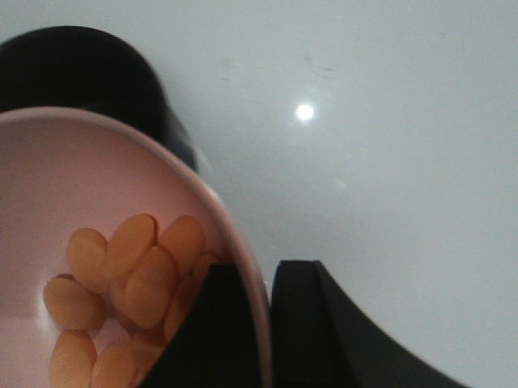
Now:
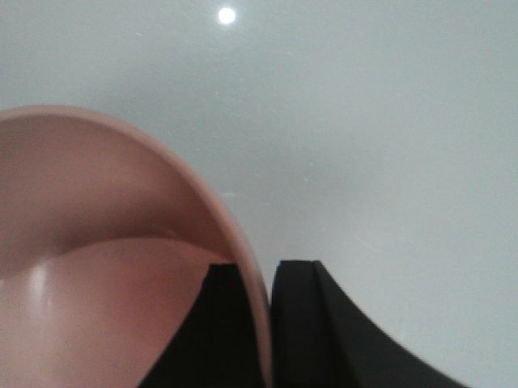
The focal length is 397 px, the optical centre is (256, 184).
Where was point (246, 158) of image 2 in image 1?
[441, 264]
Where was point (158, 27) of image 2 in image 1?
[371, 132]
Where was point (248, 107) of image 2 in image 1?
[448, 219]
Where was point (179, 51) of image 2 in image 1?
[387, 156]
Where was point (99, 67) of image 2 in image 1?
[314, 153]
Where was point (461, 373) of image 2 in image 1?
out of view
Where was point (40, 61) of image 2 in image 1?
[262, 137]
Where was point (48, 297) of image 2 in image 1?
hidden
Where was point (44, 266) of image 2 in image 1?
hidden
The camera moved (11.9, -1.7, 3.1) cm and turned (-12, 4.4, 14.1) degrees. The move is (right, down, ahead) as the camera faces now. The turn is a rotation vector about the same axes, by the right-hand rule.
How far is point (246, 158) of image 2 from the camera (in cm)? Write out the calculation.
Same point in image 1: (441, 264)
Lens distortion: small
With the camera's turn undone = (441, 264) rotated by (12, -4.4, -14.1) degrees = (407, 138)
Disparity in x = 407 - 246 = 161 px
Pixels from centre = 407 - 256 = 151 px
Depth = (focal length * move right - pixels from centre * move ahead) / disparity = (397 * 11.9 - 151 * 3.1) / 161 = (4724.3 - 468.1) / 161 = 4256.2 / 161 = 26.4 cm
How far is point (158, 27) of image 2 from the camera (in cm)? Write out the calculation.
Same point in image 1: (371, 132)
Lens distortion: small
With the camera's turn undone = (371, 132) rotated by (12, -4.4, -14.1) degrees = (317, 22)
Disparity in x = 317 - 158 = 159 px
Pixels from centre = 317 - 256 = 61 px
Depth = (focal length * move right - pixels from centre * move ahead) / disparity = (397 * 11.9 - 61 * 3.1) / 159 = (4724.3 - 189.1) / 159 = 4535.2 / 159 = 28.5 cm
